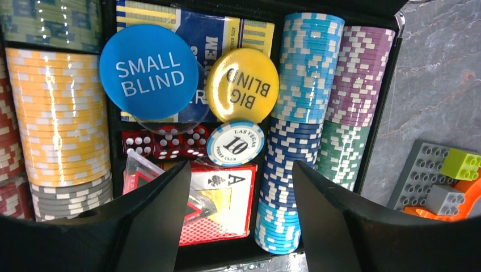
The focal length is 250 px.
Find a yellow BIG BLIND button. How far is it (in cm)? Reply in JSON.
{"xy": [243, 79], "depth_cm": 15.1}
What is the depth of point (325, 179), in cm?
11.0
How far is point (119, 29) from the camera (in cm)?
12.9
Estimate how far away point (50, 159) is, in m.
0.120
